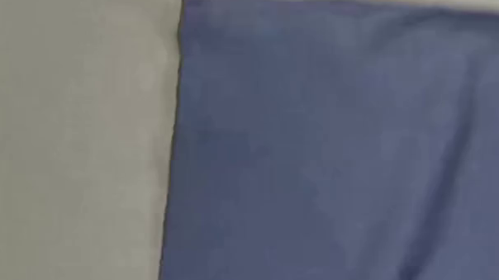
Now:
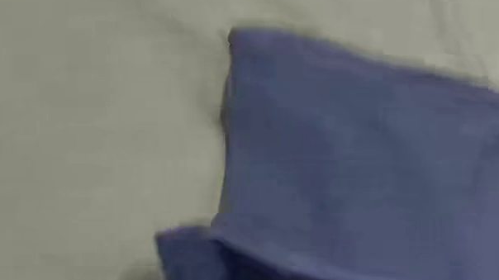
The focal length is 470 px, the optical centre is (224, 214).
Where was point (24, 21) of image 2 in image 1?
[41, 6]
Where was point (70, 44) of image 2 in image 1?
[75, 12]
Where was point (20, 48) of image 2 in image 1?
[41, 19]
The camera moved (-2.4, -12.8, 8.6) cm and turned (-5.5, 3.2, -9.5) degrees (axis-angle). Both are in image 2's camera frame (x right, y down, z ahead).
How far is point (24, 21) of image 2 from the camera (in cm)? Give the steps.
In image 1: (41, 6)
Lens distortion: too large to triangulate
Estimated depth ≈ 26.3 cm
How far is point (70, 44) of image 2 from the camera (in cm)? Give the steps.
In image 1: (75, 12)
Lens distortion: too large to triangulate
Estimated depth ≈ 25.6 cm
